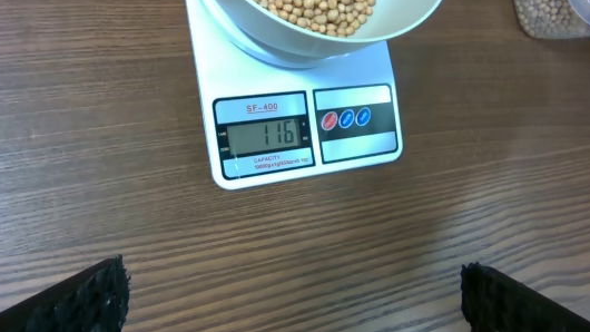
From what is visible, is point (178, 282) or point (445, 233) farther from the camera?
point (445, 233)

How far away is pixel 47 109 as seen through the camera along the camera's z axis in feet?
0.760

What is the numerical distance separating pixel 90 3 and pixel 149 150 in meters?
0.109

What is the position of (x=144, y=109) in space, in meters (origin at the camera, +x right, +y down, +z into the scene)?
(-0.103, -0.039, 0.249)

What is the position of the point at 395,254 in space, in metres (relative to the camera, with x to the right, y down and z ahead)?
(0.082, 0.072, 0.295)

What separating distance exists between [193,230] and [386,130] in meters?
0.163

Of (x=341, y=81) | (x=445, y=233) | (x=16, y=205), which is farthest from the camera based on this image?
(x=445, y=233)

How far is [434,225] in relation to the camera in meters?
0.309

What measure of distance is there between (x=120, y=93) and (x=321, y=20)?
0.143 metres

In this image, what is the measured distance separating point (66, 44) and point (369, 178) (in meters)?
0.238

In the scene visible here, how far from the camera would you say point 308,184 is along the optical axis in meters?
0.279

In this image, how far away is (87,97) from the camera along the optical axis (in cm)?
23.9

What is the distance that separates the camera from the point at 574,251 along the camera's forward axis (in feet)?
1.166

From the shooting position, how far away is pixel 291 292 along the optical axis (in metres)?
0.266

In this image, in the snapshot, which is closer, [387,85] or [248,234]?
[248,234]

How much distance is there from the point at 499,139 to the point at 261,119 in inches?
9.34

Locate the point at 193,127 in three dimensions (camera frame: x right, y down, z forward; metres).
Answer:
(-0.072, -0.027, 0.257)

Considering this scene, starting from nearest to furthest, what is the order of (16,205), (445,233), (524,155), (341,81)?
1. (16,205)
2. (341,81)
3. (445,233)
4. (524,155)

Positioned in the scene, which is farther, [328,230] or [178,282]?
[328,230]

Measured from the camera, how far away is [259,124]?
25.3 centimetres

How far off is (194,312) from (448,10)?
0.342 metres

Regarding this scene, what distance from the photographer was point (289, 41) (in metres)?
0.199

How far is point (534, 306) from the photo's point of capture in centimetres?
7.1
